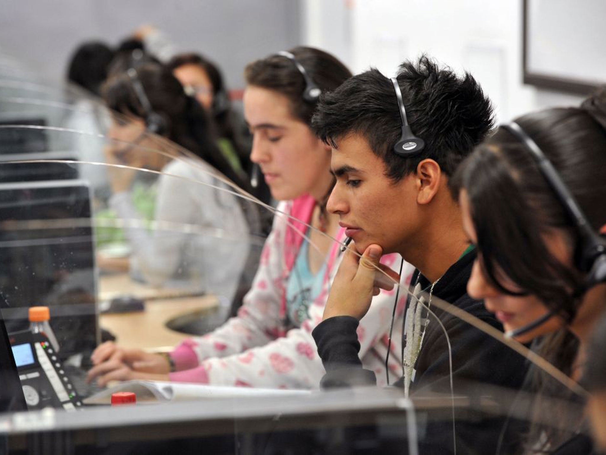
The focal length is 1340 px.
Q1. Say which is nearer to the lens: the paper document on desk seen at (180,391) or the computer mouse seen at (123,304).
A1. paper document on desk

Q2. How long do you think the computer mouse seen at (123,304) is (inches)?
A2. 4

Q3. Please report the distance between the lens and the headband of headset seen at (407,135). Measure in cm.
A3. 197

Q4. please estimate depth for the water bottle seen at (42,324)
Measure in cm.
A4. 225

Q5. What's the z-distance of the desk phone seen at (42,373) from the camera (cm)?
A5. 214

